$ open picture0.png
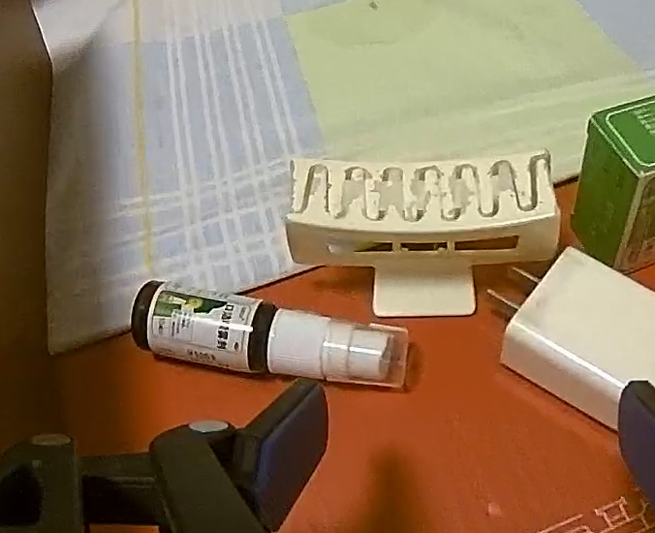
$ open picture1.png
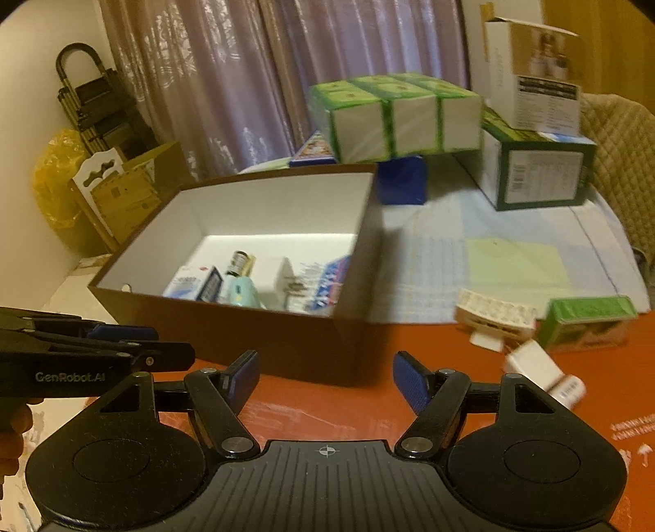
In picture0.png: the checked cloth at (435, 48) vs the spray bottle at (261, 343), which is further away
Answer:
Checking the checked cloth at (435, 48) against the spray bottle at (261, 343), the farther from the camera turns out to be the checked cloth.
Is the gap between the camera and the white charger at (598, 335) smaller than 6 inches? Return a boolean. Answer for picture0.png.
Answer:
false
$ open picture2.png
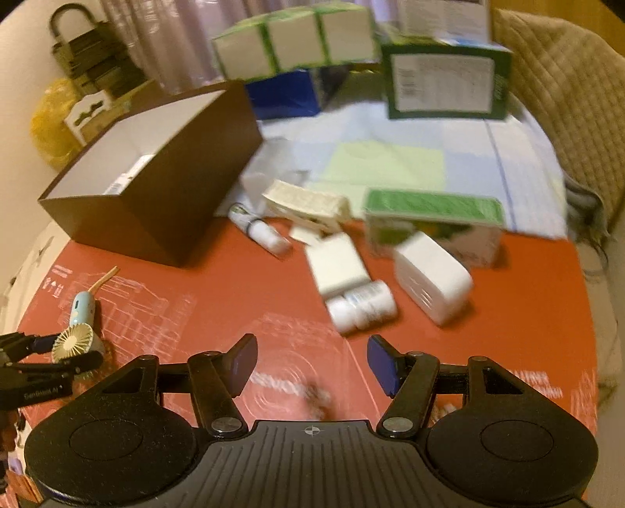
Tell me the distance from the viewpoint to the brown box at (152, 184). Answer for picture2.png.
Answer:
Looking through the camera, the brown box at (152, 184) is about 9.9 inches away.
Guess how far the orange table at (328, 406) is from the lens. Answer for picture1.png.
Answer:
Along the camera's viewing axis, the orange table at (328, 406) is 11.2 inches out.
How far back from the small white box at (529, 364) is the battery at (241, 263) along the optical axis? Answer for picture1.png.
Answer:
With the small white box at (529, 364) set to zero depth, the battery at (241, 263) sits at 7.9 inches.
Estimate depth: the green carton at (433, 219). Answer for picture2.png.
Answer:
Looking through the camera, the green carton at (433, 219) is about 8.1 inches away.
